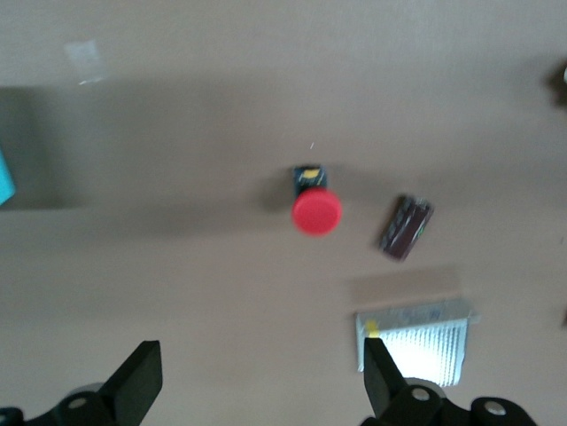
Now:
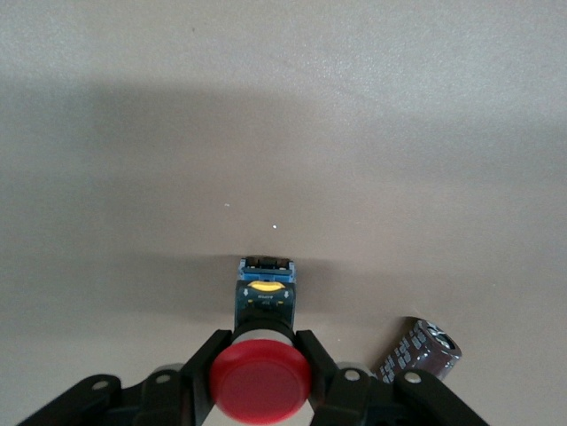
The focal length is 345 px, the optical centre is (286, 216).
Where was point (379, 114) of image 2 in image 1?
[366, 69]
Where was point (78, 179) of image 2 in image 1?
[196, 133]
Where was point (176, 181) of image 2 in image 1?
[252, 126]
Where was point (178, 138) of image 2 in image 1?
[251, 100]
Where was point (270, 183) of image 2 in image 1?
[306, 120]
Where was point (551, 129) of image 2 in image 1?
[474, 62]
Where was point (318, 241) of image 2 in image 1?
[338, 152]
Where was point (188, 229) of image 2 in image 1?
[261, 155]
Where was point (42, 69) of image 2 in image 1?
[173, 72]
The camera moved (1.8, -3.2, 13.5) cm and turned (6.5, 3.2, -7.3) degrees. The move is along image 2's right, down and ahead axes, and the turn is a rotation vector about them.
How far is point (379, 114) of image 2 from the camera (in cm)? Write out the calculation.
In image 1: (366, 69)
Lens distortion: small
With the camera's turn undone = (366, 69) rotated by (-6.5, -3.2, 7.3) degrees = (358, 124)
Shift in x = 358 - 379 = -21 px
Pixels from centre = 358 - 286 = 72 px
Depth = (focal length * move right - pixels from centre * move ahead) / shift = (345 * 1.8 - 72 * 13.5) / (-21) = (621 - 972) / (-21) = -351 / (-21) = 16.7 cm
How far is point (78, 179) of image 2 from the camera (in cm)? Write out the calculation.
In image 1: (196, 133)
Lens distortion: small
With the camera's turn undone = (196, 133) rotated by (-6.5, -3.2, 7.3) degrees = (186, 161)
Shift in x = 186 - 78 = 108 px
Pixels from centre = 186 - 286 = -100 px
Depth = (focal length * move right - pixels from centre * move ahead) / shift = (345 * 1.8 - (-100) * 13.5) / 108 = (621 - (-1350)) / 108 = 1971 / 108 = 18.2 cm
